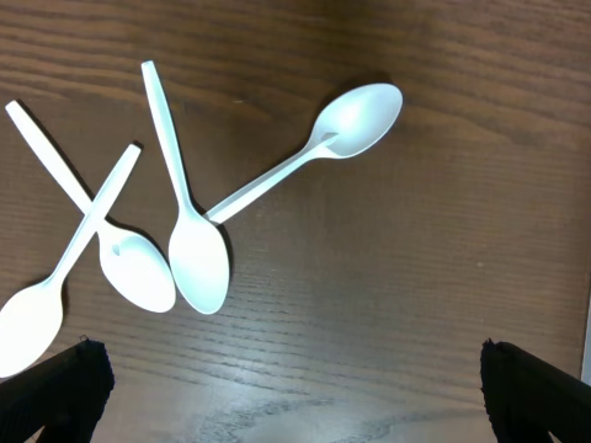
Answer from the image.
The spot at pixel (448, 175) is at a depth of 10.5 inches.
The depth of the spot at pixel (437, 91) is 10.5 inches.
Measured in 3D, the distance from the spot at pixel (271, 217) to the spot at pixel (394, 260) is 3.4 inches.
The straight-line distance between the spot at pixel (579, 26) and the spot at pixel (448, 175) is 5.3 inches.
Judging by eye, the spot at pixel (383, 320) is 10.5 inches from the camera.
